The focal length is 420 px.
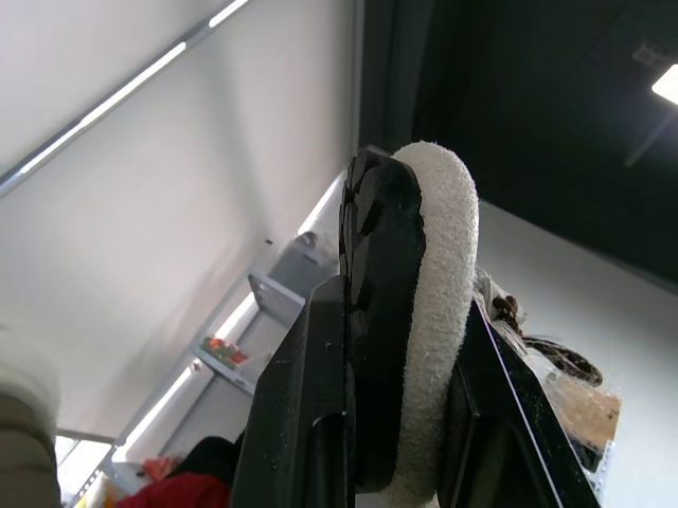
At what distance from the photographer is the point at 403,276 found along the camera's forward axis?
0.220 feet

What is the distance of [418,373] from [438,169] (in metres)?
0.037

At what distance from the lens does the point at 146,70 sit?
1.072 metres

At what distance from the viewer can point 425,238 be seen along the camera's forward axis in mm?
68

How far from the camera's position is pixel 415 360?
0.207ft

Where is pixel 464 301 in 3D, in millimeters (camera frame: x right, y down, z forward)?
(19, 7, 64)

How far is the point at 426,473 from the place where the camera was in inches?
2.53

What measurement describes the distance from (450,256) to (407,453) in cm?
3.1

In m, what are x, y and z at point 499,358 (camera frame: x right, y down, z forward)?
(0.024, 0.016, 0.063)

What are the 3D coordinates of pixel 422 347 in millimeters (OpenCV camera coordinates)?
(12, 14, 63)

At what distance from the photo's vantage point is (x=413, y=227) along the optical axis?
0.069 m

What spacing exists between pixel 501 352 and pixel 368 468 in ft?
0.090

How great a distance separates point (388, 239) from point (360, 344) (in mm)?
18

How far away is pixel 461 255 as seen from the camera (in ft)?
0.214

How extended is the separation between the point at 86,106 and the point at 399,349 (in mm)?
1167

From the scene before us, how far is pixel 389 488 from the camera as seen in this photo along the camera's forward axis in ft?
0.218

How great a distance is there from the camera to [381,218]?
2.83 inches
